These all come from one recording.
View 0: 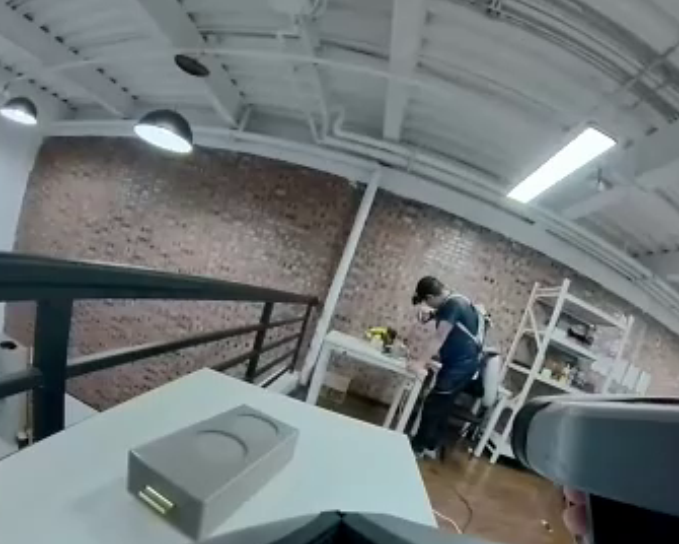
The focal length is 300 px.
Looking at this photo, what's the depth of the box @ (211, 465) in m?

0.29 m.

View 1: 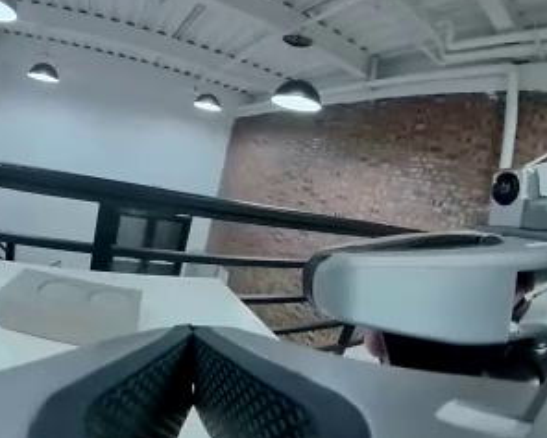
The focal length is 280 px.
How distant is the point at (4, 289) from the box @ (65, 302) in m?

0.10 m.

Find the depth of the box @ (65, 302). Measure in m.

0.36 m.

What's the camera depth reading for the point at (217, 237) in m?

6.24 m.

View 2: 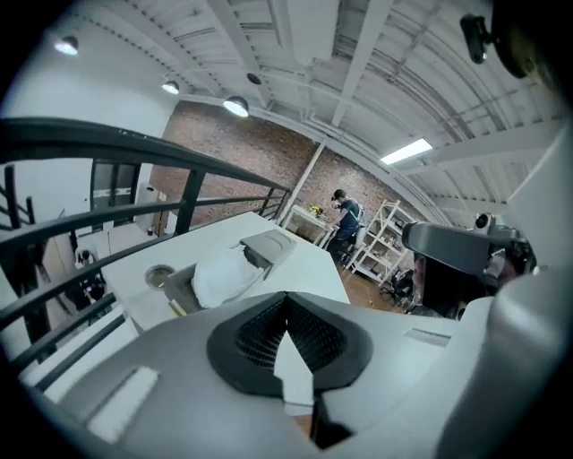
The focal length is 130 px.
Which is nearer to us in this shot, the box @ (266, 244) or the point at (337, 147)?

The box @ (266, 244).

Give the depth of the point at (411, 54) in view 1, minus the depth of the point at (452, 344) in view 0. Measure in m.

0.99 m.

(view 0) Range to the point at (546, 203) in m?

2.89 m.

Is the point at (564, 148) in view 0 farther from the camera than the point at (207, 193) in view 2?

No.

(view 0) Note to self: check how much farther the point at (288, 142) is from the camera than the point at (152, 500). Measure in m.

3.14 m.

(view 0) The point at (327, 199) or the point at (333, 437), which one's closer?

The point at (333, 437).

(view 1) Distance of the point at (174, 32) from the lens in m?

3.30 m.

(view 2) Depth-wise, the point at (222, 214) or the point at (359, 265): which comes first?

The point at (359, 265).

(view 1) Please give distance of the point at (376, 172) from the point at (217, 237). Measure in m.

3.92 m.

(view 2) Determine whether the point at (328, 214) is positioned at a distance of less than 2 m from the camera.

No.

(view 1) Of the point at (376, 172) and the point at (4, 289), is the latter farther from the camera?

No.

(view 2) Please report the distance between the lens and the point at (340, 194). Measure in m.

2.15 m.

